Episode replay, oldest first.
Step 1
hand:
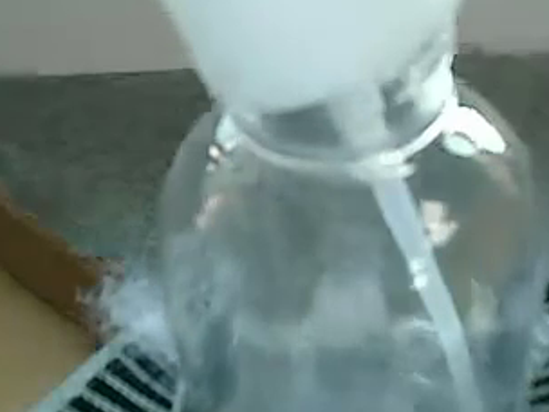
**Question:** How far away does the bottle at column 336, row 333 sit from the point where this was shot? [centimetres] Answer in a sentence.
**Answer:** The bottle at column 336, row 333 lies at roughly 9.4 cm from the camera.

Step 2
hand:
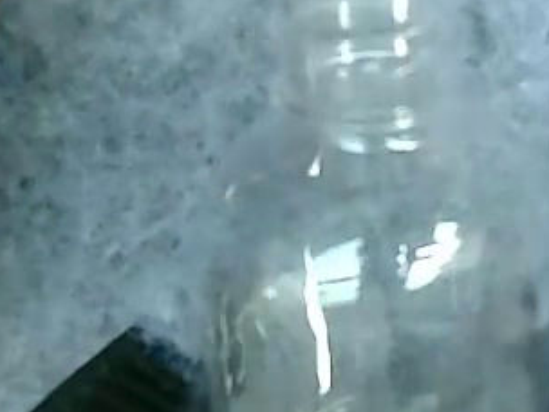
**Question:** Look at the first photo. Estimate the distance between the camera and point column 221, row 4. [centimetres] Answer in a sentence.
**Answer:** In camera coordinates, point column 221, row 4 has a depth of 6.5 cm.

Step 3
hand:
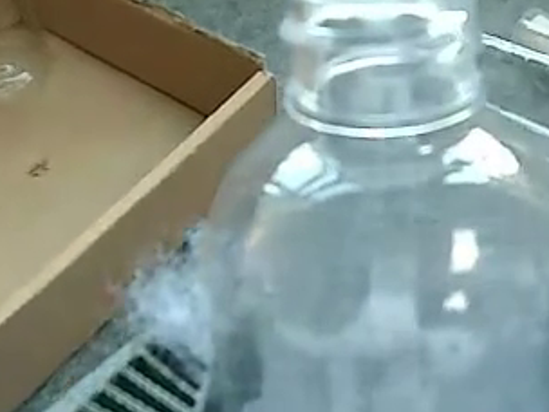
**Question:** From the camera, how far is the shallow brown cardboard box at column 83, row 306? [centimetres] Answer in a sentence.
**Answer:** The depth at the shallow brown cardboard box at column 83, row 306 is 24.5 cm.

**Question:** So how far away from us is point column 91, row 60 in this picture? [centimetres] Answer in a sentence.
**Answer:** The camera is separated from point column 91, row 60 by 33.9 cm.

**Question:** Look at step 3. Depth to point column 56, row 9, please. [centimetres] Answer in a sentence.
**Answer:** From where the picture was taken, point column 56, row 9 is about 33.7 cm away.

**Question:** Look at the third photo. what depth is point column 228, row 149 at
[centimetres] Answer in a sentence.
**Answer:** The z-distance from the camera to point column 228, row 149 is 26.9 cm.

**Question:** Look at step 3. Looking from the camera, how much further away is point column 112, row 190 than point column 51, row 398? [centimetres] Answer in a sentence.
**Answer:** The difference in camera distance, point column 112, row 190 minus point column 51, row 398, is 4.8 cm.

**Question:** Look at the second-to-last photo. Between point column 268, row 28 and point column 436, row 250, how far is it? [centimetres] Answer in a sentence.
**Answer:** Point column 436, row 250 and point column 268, row 28 sit about 3.5 cm from each other.

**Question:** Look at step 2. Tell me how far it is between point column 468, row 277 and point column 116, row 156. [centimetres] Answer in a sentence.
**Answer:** The distance from point column 468, row 277 to point column 116, row 156 is 5.1 cm.

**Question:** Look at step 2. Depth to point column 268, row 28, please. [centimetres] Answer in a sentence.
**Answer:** Looking through the camera, point column 268, row 28 is about 10.2 cm away.

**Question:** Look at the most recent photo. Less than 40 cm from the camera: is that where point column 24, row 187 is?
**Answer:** Yes.

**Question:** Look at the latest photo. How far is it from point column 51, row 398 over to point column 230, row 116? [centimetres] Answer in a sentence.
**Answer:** distance from point column 51, row 398 to point column 230, row 116 is roughly 10.1 cm

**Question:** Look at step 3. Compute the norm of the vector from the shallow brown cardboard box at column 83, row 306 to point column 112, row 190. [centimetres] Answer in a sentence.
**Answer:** The distance separating the shallow brown cardboard box at column 83, row 306 and point column 112, row 190 is roughly 6.1 cm.

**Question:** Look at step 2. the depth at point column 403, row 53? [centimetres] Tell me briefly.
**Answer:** The depth of point column 403, row 53 is 9.4 cm.

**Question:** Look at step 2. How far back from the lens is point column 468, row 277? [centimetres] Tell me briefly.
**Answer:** Point column 468, row 277 sits 9.9 cm from the camera.

